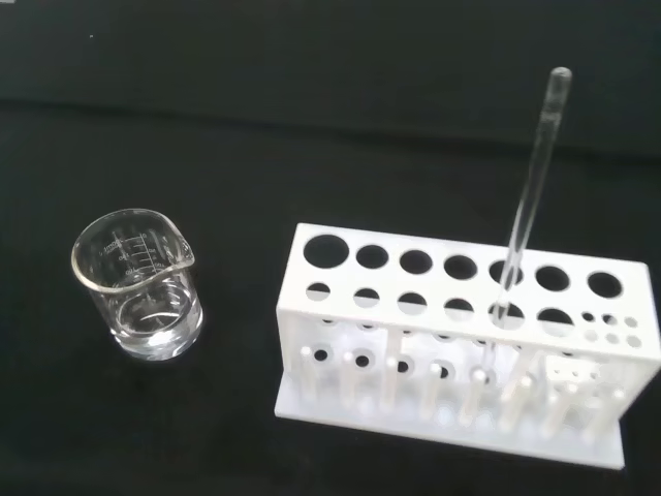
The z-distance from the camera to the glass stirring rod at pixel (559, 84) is 274 mm.
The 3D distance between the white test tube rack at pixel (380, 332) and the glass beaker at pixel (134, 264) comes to 185 mm.
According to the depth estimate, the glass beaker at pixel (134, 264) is 456 mm from the camera.
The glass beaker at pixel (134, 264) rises 97 mm from the tabletop.
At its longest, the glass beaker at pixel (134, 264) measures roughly 112 mm.
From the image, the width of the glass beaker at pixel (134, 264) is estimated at 69 mm.
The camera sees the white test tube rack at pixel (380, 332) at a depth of 467 mm.
